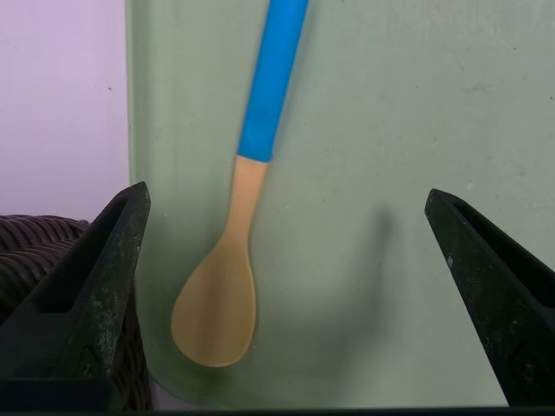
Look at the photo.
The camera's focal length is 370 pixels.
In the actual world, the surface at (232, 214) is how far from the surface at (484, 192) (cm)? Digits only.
10.6

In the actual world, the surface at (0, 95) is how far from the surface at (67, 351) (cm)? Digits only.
19.4

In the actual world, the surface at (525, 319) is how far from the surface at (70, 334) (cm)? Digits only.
9.1

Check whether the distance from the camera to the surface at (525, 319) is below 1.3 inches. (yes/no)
No.

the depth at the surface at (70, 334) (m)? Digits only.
0.067

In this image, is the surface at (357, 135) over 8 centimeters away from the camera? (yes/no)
Yes.

